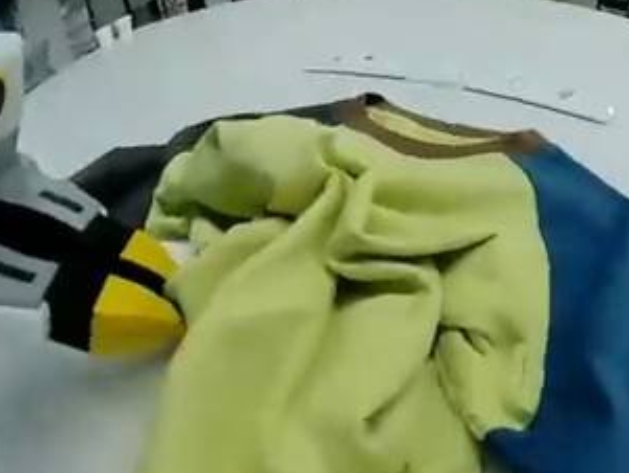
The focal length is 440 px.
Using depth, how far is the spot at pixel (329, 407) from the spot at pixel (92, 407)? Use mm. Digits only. 123
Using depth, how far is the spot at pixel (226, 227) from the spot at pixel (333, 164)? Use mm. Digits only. 73
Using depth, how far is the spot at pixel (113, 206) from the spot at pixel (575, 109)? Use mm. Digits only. 357
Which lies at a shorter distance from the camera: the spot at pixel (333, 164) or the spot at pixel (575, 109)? spot at pixel (333, 164)
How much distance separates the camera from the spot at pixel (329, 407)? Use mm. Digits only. 122
